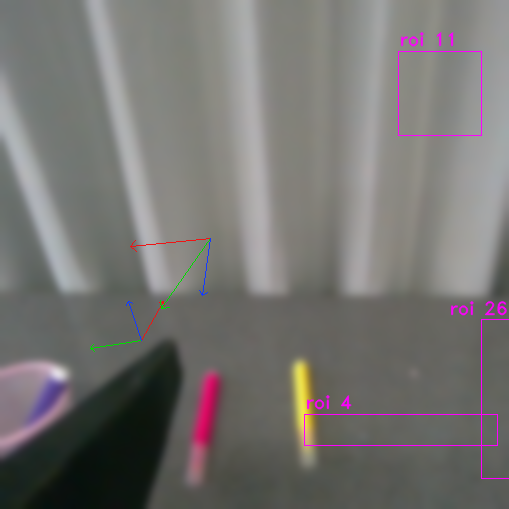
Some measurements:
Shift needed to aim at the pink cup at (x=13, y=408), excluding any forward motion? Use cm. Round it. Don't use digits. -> Left twenty-nine centimetres and down twenty-five centimetres
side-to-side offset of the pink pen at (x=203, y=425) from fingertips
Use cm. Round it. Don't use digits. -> Left twelve centimetres
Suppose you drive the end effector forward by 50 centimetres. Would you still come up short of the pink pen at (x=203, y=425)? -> No
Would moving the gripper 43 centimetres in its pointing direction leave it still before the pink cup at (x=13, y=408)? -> No
